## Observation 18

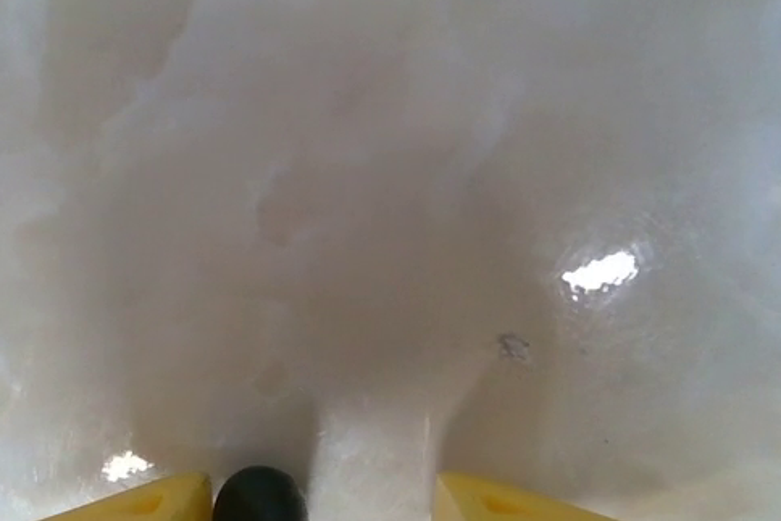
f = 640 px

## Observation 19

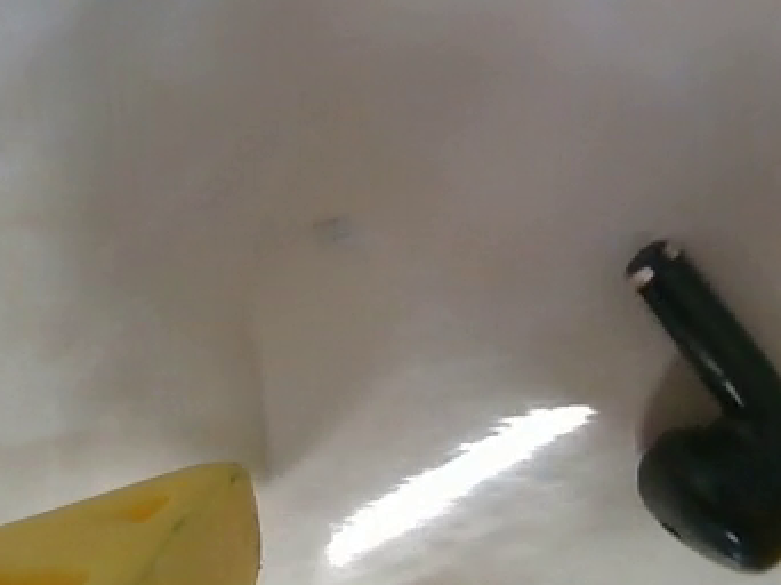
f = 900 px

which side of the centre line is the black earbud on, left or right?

right

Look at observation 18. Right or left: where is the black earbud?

left

